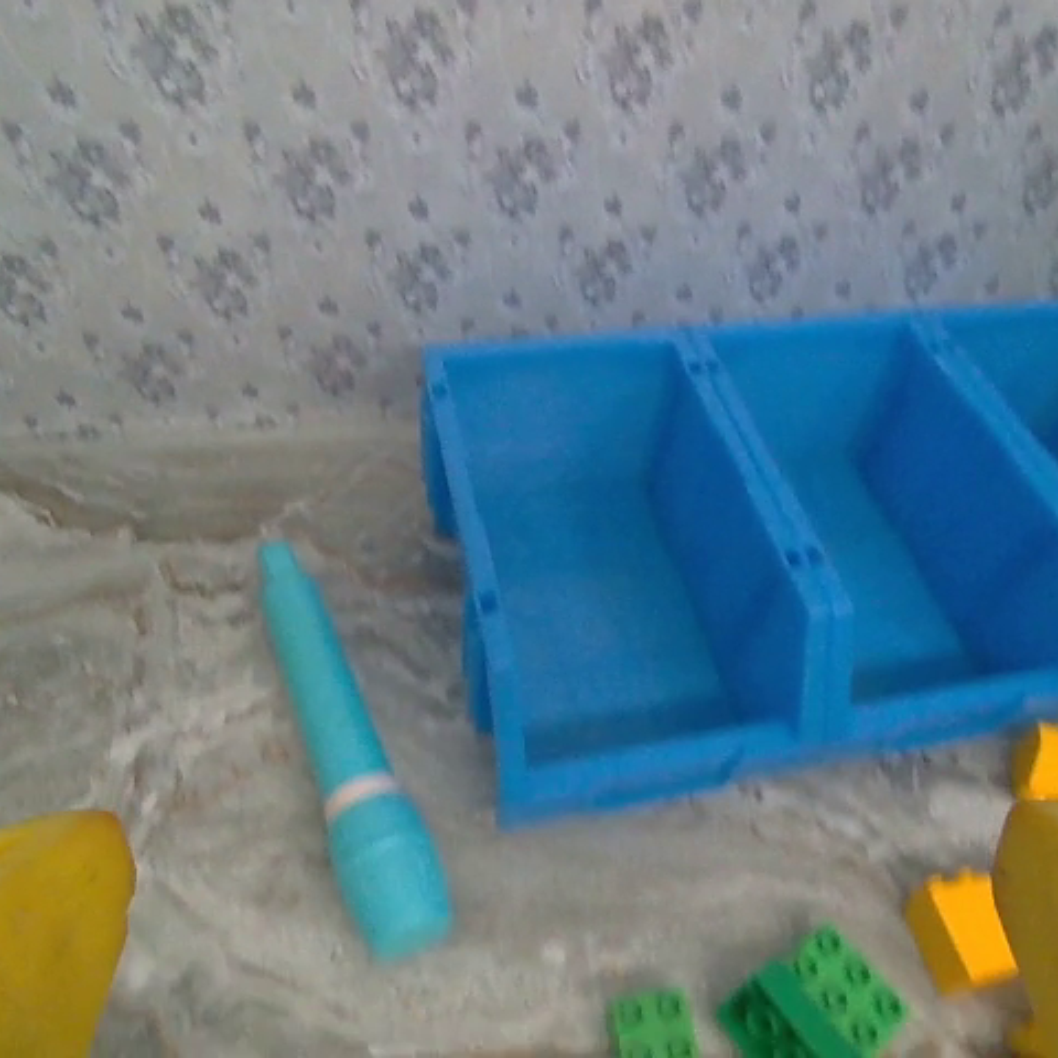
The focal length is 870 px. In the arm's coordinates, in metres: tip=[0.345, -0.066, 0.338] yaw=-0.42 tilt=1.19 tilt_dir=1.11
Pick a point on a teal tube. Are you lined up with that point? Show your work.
Teal tube: pixel (349, 761)
Where the gripper would land if lowered straight down: below the image
Gap right in the image ≈ -0.070 m
Gap up in the image ≈ 0.150 m
Image right, in the arm's axes = (cos(yaw), sin(yaw)) = (cos(-0.42), sin(-0.42)) = (0.913, -0.408)
Image up, in the arm's axes = (-sin(yaw), cos(yaw)) = (0.408, 0.913)
Move = gap right * image right + gap up * image up = -0.070 * (0.913, -0.408) + 0.150 * (0.408, 0.913) = (-0.003, 0.166) m
New position = tip + move = (0.345, -0.066) + (-0.003, 0.166) = (0.342, 0.100) m
Distance to move = sqrt((-0.003)^2 + 0.166^2) = 0.166 m
Lined up (within 0.02 m)? 0.166 >= 0.02, so no
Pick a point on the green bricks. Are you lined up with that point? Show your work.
Green bricks: pixel (812, 1003)
Where the gripper would land if lowered straight down: below the image
Gap right in the image ≈ 0.130 m
Gap up in the image ≈ 0.057 m
Image right, in the arm's axes = (cos(yaw), sin(yaw)) = (cos(-0.42), sin(-0.42)) = (0.913, -0.408)
Image up, in the arm's axes = (-sin(yaw), cos(yaw)) = (0.408, 0.913)
Move = gap right * image right + gap up * image up = 0.130 * (0.913, -0.408) + 0.057 * (0.408, 0.913) = (0.142, -0.001) m
New position = tip + move = (0.345, -0.066) + (0.142, -0.001) = (0.487, -0.067) m
Distance to move = sqrt(0.142^2 + (-0.001)^2) = 0.142 m
Lined up (within 0.02 m)? 0.142 >= 0.02, so no
